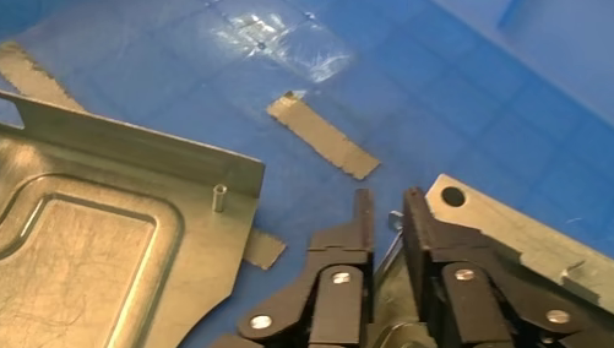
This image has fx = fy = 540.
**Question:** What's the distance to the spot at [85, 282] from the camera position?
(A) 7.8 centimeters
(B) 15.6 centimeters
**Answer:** B

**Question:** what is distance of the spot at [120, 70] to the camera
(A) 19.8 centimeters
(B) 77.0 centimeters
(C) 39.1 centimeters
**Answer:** A

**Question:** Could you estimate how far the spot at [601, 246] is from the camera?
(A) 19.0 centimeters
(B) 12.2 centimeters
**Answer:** A

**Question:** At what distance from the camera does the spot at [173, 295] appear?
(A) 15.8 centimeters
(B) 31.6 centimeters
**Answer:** A

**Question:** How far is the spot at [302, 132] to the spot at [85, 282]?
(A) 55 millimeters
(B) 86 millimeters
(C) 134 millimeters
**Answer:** B

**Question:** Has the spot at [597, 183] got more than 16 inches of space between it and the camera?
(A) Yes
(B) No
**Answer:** B

